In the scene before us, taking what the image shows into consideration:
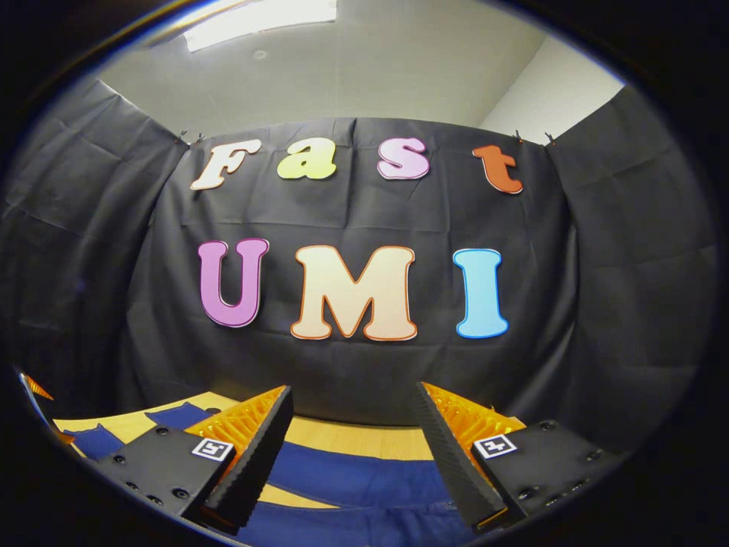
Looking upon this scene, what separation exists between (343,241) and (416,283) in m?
0.259

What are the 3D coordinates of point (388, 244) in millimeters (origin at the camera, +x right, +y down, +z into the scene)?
(72, -99, 718)

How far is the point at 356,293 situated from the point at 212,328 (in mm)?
526

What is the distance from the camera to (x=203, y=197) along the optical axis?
803 mm

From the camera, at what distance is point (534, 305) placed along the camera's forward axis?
67.9 centimetres

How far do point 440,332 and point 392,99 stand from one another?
6.769ft

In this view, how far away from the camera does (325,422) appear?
0.645 metres

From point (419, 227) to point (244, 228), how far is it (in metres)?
0.584

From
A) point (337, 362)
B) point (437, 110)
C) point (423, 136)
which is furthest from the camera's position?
point (437, 110)

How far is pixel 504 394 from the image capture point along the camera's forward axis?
63.7 cm

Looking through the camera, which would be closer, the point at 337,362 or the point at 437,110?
the point at 337,362

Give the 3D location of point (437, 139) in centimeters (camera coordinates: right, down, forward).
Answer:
(30.9, -63.3, 83.8)

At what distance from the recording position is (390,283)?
69.0 centimetres

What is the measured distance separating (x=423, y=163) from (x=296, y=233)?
53.8 cm

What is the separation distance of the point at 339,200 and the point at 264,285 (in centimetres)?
39.3

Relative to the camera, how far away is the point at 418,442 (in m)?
0.527

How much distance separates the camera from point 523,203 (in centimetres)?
76.3

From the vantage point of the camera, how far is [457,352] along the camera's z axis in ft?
2.135

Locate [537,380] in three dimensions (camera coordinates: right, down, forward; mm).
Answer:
(645, 439, 647)

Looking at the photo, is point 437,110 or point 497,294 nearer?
point 497,294

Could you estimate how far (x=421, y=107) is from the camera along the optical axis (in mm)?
1605

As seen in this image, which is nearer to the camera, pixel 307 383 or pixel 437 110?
pixel 307 383

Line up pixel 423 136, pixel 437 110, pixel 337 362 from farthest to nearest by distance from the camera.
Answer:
pixel 437 110 → pixel 423 136 → pixel 337 362
